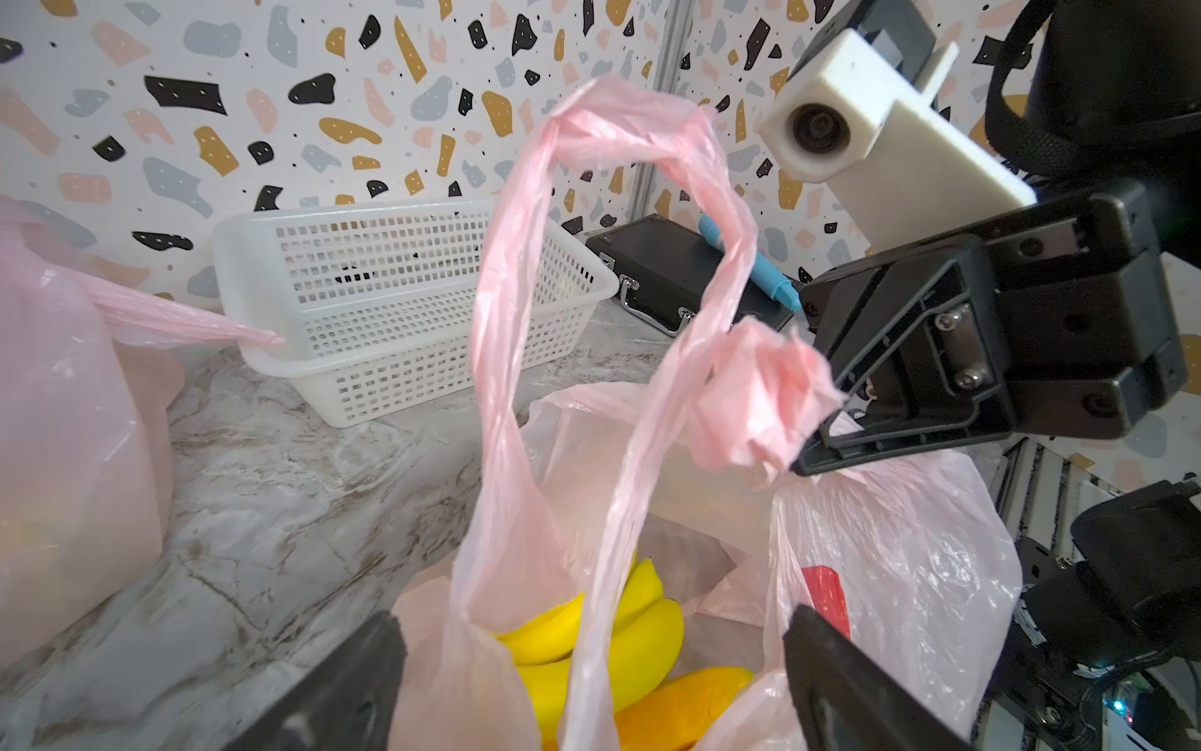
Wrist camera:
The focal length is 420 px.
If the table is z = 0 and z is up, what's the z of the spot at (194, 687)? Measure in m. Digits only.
0.000
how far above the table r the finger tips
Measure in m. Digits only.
0.225
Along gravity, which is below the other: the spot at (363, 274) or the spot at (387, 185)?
spot at (363, 274)
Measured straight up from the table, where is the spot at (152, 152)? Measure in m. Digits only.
0.146
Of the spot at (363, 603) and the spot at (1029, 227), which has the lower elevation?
spot at (363, 603)
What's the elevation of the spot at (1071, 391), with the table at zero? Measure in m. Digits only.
0.266
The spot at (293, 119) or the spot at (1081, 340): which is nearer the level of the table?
spot at (293, 119)
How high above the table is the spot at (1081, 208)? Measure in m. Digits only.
0.305
